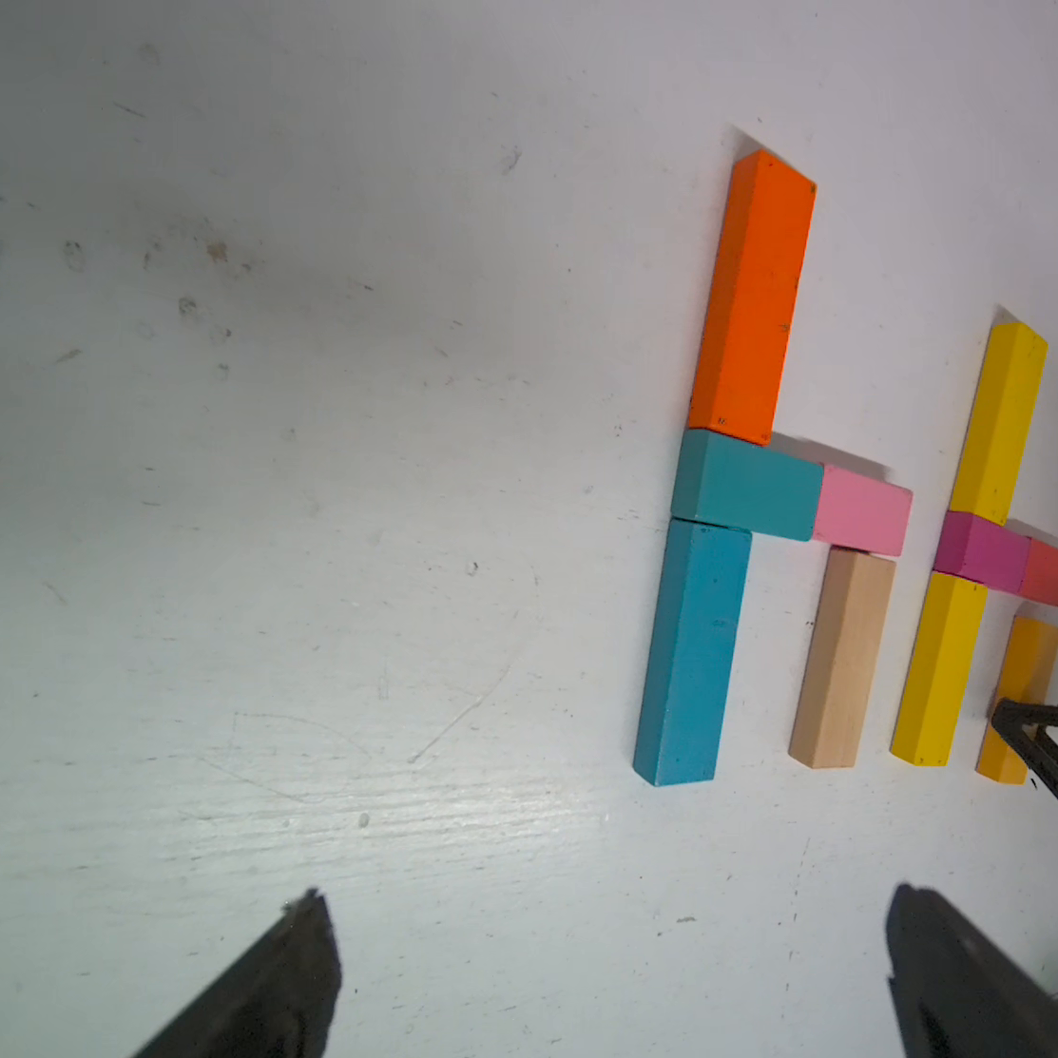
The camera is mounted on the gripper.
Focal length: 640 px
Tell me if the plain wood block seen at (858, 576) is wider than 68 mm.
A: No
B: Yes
A
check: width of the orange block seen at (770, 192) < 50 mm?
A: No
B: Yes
B
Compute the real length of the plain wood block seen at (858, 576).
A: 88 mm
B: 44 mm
A
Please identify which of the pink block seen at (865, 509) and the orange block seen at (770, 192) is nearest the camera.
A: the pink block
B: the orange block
B
